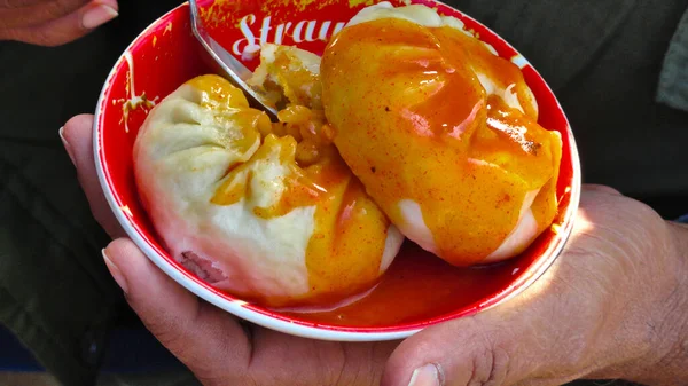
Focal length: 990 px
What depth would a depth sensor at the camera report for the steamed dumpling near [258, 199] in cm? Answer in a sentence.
Measured from the camera, the steamed dumpling near [258, 199] is 24.4 centimetres away.
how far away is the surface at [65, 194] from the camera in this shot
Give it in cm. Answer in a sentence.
The z-distance from the camera to the surface at [65, 194] is 31.8 centimetres.
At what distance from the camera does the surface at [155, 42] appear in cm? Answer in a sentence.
The estimated depth of the surface at [155, 42] from the camera is 27.5 centimetres.
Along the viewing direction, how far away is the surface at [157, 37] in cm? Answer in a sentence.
From the lens, the surface at [157, 37] is about 27.5 centimetres away.
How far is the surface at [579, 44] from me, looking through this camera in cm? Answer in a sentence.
The distance from the camera to the surface at [579, 44] is 30.8 centimetres.
